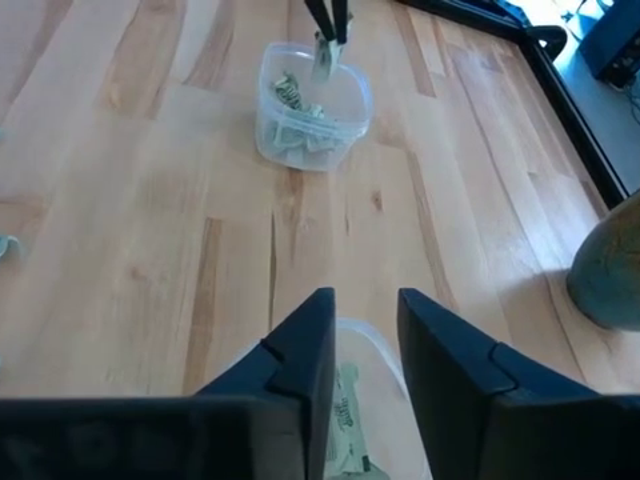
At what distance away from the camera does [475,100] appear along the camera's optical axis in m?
0.488

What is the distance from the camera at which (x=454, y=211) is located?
1.188 ft

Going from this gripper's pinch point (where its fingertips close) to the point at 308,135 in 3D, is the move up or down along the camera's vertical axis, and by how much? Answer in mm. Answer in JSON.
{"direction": "up", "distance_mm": 90}

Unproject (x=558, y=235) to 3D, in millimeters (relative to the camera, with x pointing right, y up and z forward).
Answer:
(217, 4, 388)

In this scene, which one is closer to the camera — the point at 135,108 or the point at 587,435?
the point at 587,435

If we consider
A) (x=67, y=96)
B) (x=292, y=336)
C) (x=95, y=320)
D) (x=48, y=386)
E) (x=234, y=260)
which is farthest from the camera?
(x=67, y=96)

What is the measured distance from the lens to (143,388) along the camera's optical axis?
212 millimetres

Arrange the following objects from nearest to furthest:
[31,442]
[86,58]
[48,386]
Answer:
[31,442] < [48,386] < [86,58]

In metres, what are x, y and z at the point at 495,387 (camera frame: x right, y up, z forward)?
(0.025, -0.021, 0.060)

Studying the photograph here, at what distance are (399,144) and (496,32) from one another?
35.4 centimetres

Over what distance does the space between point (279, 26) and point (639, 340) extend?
43.7cm

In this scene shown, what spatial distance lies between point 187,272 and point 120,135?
4.55 inches

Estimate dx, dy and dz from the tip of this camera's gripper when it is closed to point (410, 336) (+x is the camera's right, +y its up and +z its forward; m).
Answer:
(0.005, -0.003, -0.015)

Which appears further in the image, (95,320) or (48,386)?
(95,320)

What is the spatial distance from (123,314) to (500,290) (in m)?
0.258

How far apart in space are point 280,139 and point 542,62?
46.8 centimetres

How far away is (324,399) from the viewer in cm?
8.2

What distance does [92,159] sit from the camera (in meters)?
0.280

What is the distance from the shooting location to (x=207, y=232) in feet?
0.902

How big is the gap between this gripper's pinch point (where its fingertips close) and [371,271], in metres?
0.190

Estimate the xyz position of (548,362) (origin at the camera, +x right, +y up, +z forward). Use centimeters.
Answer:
(16.0, -8.5, 29.9)

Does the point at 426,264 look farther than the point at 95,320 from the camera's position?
Yes

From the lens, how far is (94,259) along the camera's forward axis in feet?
0.795

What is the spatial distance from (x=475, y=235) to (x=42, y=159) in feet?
1.021

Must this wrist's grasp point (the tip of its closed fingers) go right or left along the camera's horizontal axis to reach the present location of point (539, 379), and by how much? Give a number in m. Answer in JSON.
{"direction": "right", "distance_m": 0.018}

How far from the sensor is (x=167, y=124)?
31.7 centimetres

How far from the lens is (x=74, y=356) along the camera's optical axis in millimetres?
211
